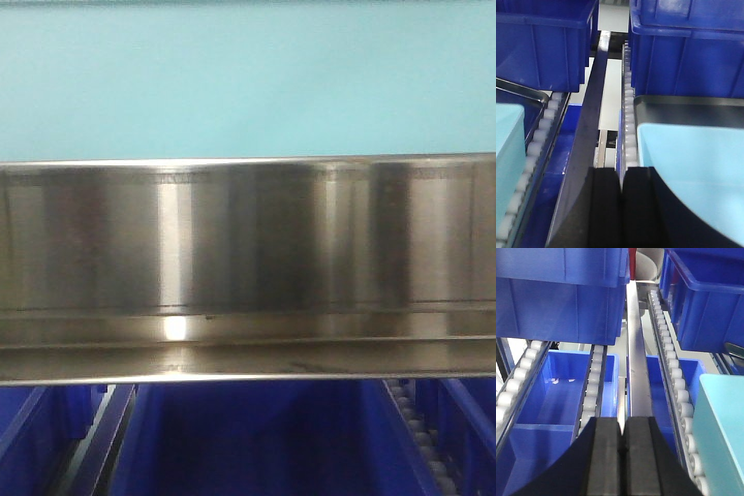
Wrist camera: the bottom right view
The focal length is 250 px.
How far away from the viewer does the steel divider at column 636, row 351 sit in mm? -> 551
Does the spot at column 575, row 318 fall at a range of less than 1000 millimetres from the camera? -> Yep
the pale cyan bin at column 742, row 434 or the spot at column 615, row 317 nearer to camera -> pale cyan bin at column 742, row 434
